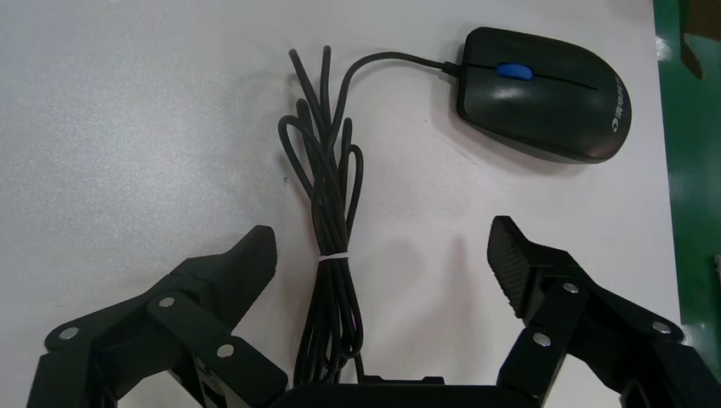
Looking at the picture, what's the actual width of the black mouse? I need it in cm. Leave out the unit.
6.3
Distance of the black mouse from the lens? I need it in cm. Leave out the unit.
19.4
